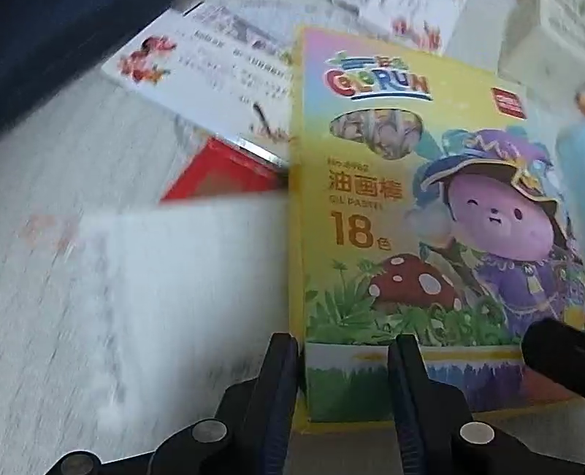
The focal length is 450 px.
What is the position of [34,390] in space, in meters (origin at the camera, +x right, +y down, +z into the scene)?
(-0.090, 0.052, 0.130)

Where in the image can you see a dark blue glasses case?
(45, 36)

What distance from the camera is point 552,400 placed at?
142 mm

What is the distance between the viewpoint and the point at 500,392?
0.14 m

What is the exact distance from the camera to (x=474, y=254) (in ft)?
0.52

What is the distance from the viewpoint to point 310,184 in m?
0.16

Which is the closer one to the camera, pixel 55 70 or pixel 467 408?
pixel 467 408

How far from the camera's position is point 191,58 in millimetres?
187

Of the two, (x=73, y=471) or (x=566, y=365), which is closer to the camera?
(x=73, y=471)

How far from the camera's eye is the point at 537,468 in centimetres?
6.4

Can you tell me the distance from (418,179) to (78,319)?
5.32 inches

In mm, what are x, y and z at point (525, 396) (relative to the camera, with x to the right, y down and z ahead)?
(83, 59, 140)

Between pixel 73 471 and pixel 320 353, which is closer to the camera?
pixel 73 471

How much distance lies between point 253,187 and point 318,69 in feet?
0.19

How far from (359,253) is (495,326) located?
5.7cm

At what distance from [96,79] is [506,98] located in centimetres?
19.9

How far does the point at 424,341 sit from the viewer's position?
0.14 metres

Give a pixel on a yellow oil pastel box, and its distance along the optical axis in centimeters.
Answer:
[418, 222], 15.8 centimeters

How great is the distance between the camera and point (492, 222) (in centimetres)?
16.6
